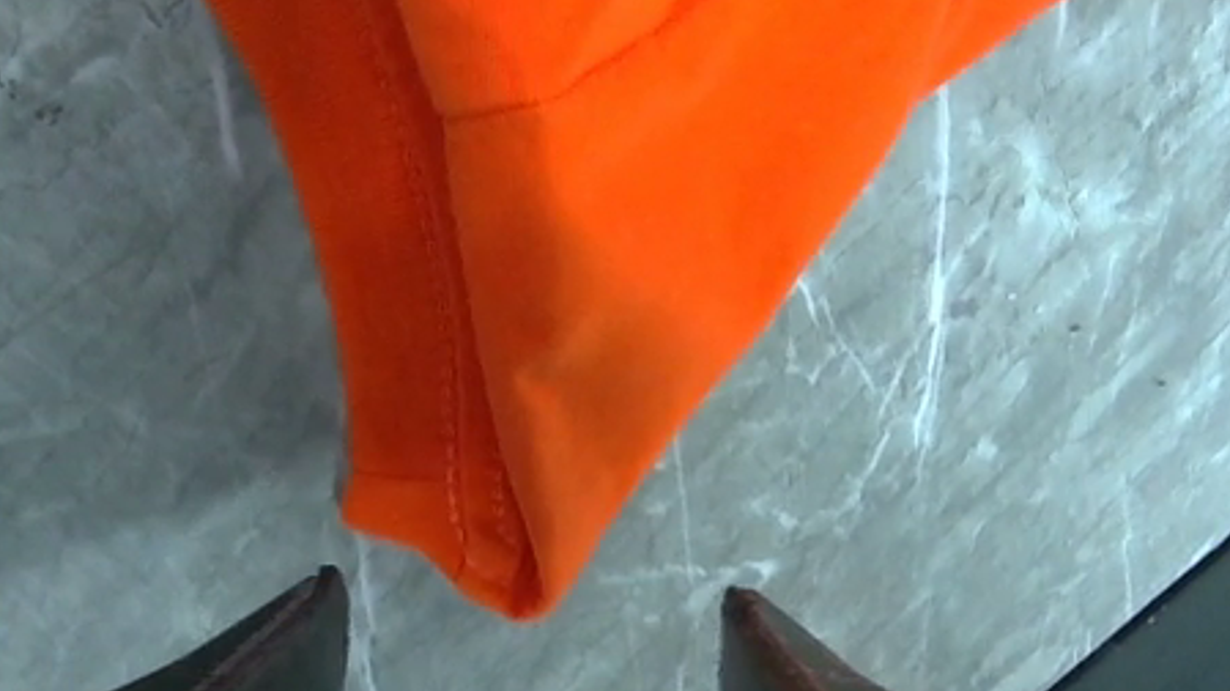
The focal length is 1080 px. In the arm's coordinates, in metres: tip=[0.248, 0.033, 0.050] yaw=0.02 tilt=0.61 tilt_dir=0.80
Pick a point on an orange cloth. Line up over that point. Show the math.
Orange cloth: pixel (587, 69)
Spot straight below the gripper: (482, 548)
Error right in the picture ≈ 0.013 m
Error up in the picture ≈ 0.069 m
Picture right, in the arm's axes = (cos(yaw), sin(yaw)) = (cos(0.02), sin(0.02)) = (1.000, 0.020)
Picture up, in the arm's axes = (-sin(yaw), cos(yaw)) = (-0.020, 1.000)
Move = error right * picture right + error up * picture up = 0.013 * (1.000, 0.020) + 0.069 * (-0.020, 1.000) = (0.012, 0.069) m
New position = tip + move = (0.248, 0.033) + (0.012, 0.069) = (0.260, 0.102) m
Distance to move = sqrt(0.012^2 + 0.069^2) = 0.070 m
Already lined up (within 0.02 m)? 0.070 >= 0.02, so no
